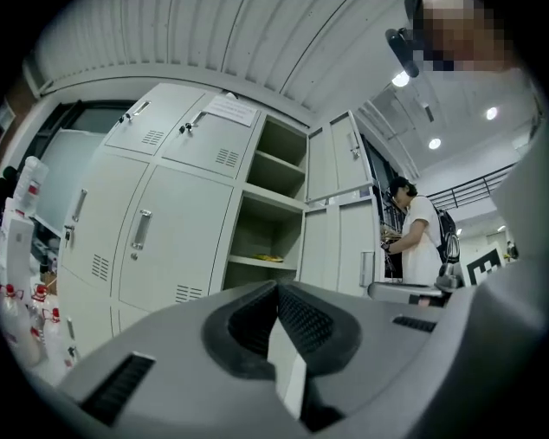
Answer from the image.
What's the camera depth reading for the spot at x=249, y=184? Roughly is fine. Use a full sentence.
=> The spot at x=249, y=184 is at a depth of 43 centimeters.
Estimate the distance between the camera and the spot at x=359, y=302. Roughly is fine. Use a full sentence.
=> From the viewpoint of this photo, the spot at x=359, y=302 is 6 centimeters away.
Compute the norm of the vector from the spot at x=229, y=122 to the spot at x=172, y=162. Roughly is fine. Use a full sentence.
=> The distance of the spot at x=229, y=122 from the spot at x=172, y=162 is about 28 centimeters.
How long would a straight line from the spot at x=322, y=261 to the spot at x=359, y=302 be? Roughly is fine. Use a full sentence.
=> From the spot at x=322, y=261 to the spot at x=359, y=302 it is 35 centimeters.
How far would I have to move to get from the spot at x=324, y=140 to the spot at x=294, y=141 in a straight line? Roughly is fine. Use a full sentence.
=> The actual distance between the spot at x=324, y=140 and the spot at x=294, y=141 is close to 21 centimeters.
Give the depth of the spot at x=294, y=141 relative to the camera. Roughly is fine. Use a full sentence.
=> The camera sees the spot at x=294, y=141 at a depth of 68 centimeters.
